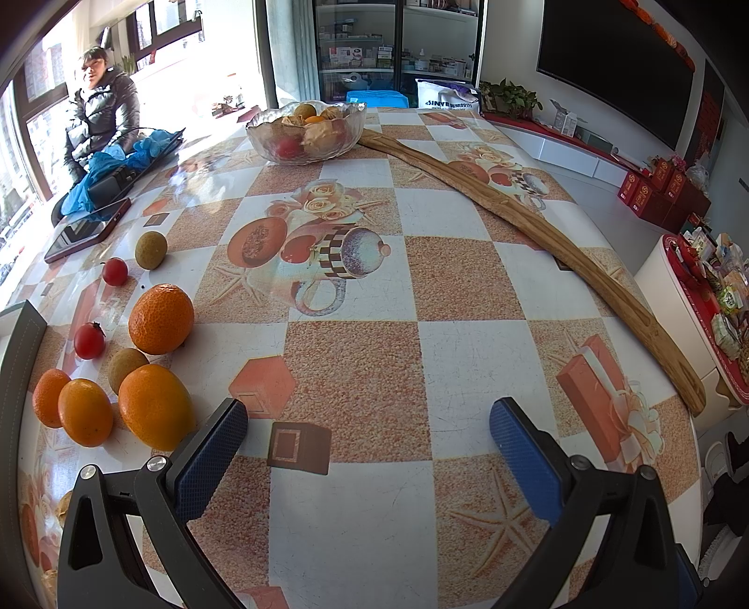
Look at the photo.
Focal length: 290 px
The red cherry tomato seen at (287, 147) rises 0.033 meters from the table.
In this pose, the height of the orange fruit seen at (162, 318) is 0.032 meters.
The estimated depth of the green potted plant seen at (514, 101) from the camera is 1.287 meters.
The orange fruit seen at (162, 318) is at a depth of 0.108 meters.
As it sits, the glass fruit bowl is 0.051 meters tall.
